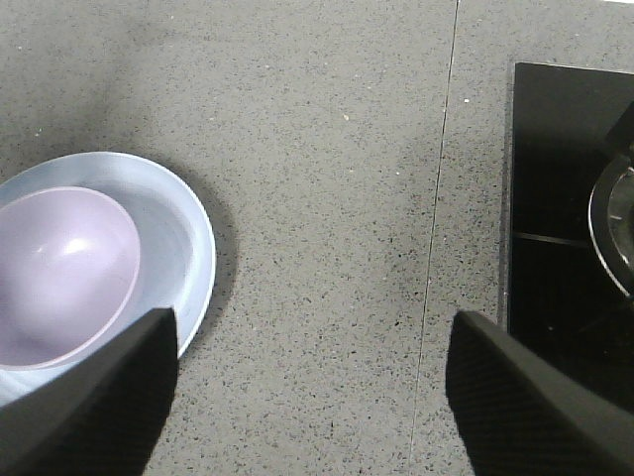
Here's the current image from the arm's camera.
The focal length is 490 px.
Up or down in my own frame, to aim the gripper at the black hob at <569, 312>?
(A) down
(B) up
(A) down
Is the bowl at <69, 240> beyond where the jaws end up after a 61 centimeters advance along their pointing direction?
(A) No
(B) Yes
(A) No
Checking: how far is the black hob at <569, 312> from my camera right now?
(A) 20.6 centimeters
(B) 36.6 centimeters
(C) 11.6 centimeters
(B) 36.6 centimeters
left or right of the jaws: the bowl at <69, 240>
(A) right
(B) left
(B) left
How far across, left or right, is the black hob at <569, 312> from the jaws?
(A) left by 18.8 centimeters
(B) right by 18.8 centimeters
(B) right by 18.8 centimeters
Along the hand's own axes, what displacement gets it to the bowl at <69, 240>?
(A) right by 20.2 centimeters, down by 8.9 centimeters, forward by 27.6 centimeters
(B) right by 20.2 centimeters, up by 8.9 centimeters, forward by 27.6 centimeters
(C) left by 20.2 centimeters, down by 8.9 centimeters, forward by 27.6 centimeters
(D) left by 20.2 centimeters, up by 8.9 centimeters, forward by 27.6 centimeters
(C) left by 20.2 centimeters, down by 8.9 centimeters, forward by 27.6 centimeters
